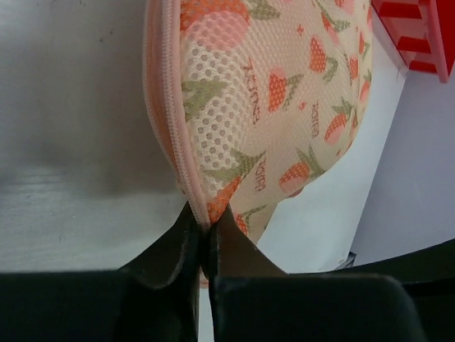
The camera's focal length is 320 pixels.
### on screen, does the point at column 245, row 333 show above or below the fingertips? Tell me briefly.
The point at column 245, row 333 appears below the fingertips in the photo.

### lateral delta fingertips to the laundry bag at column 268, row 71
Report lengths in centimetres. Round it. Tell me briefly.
Around 2 cm to the right.

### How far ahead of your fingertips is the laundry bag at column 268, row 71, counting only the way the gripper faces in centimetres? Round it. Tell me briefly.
3 cm in the pointing direction.

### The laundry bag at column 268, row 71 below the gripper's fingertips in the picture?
No.

